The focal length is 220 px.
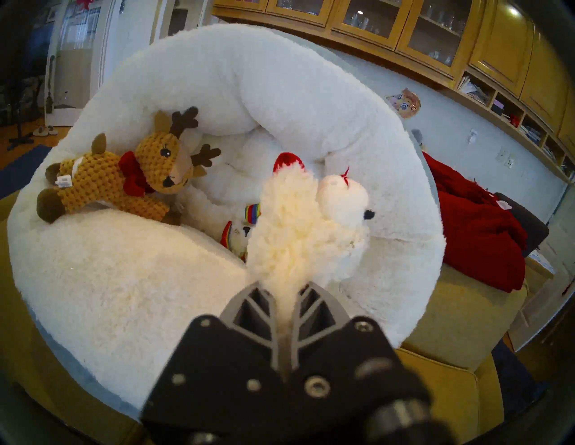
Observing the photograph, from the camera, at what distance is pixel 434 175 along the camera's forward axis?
0.51 metres

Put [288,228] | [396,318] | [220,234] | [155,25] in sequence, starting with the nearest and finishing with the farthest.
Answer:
[288,228] → [396,318] → [220,234] → [155,25]

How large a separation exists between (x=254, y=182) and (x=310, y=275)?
0.868ft

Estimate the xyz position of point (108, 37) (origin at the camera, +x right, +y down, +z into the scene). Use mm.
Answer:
(-2044, -2138, 1868)

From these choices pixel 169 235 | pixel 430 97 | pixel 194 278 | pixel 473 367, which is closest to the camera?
pixel 194 278

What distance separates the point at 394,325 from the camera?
0.24m

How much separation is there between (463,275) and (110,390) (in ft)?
1.85

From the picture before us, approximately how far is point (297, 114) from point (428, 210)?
0.17 metres

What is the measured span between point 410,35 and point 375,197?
149.0 centimetres

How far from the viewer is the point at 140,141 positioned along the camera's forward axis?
0.799 ft

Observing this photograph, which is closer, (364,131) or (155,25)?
(364,131)

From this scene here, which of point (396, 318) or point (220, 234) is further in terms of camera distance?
point (220, 234)

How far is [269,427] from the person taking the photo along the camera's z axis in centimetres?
4.1

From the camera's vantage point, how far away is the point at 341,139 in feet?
0.74

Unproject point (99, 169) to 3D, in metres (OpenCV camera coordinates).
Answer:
(-0.181, -0.050, 0.191)

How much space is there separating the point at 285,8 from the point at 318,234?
1.72 m

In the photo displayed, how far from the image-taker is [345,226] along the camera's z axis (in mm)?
120

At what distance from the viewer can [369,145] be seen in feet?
0.71

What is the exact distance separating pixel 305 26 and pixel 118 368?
68.40 inches

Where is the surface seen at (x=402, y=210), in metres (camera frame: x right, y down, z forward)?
(0.128, -0.011, 0.229)

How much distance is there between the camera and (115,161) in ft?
0.69

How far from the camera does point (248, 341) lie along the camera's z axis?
0.238ft

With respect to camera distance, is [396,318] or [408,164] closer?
[408,164]
